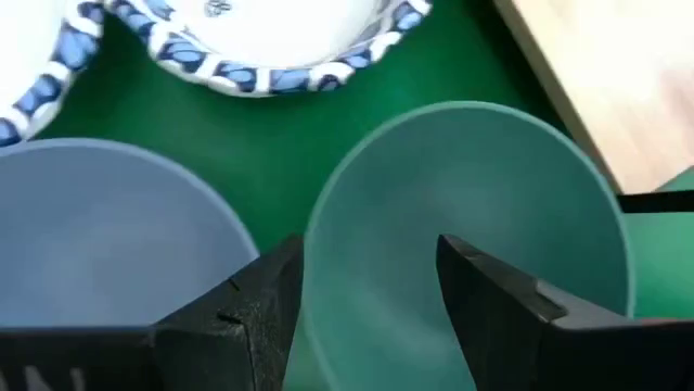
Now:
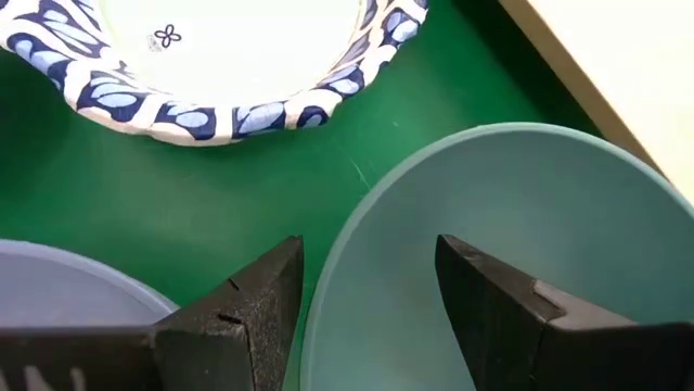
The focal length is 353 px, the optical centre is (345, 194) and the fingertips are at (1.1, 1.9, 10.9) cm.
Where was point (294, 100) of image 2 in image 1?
[317, 69]
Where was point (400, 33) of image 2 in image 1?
[406, 22]
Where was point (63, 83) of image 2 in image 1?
[148, 39]
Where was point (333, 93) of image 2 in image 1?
[347, 66]
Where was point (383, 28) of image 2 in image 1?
[392, 17]
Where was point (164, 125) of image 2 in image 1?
[219, 78]
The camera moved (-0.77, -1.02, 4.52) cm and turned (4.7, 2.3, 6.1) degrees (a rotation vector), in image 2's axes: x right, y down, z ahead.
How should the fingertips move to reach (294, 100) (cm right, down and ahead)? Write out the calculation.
Match in image 1: (317, 69)
Lens distortion: small
Without the rotation = (317, 69) rotated by (-4.7, -2.3, -6.1) degrees = (292, 105)
Shift in y = 105 - 100 = 5 px, too small to triangulate
Estimated depth ~ 13.2 cm
Right of the camera = (x - centre x) * depth / focal length = (294 - 345) * 13.2 / 353 = -1.9 cm
Down from the camera = (y - centre y) * depth / focal length = (100 - 194) * 13.2 / 353 = -3.5 cm
Offset = (right, down, depth) - fingertips = (-1.9, -3.5, 13.2) - (1.1, 1.9, 10.9) = (-3.0, -5.4, 2.3) cm
Is that point where the fingertips would close? no
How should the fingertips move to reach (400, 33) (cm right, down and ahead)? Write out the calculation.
Match in image 1: (406, 22)
Lens distortion: small
Without the rotation = (406, 22) rotated by (-4.7, -2.3, -6.1) degrees = (373, 53)
Shift in x = 373 - 400 = -27 px
Pixels from centre = 373 - 345 = 28 px
Depth = (focal length * move right - pixels from centre * move ahead) / shift = (353 * (-0.77) - 28 * 4.52) / (-27) = (-271.81 - 126.56) / (-27) = -398.37 / (-27) = 14.8 cm
Right of the camera = (x - centre x) * depth / focal length = (400 - 345) * 14.8 / 353 = 2.3 cm
Down from the camera = (y - centre y) * depth / focal length = (33 - 194) * 14.8 / 353 = -6.8 cm
Offset = (right, down, depth) - fingertips = (2.3, -6.8, 14.8) - (1.1, 1.9, 10.9) = (1.2, -8.7, 3.9) cm
Is that point where the fingertips would close? no
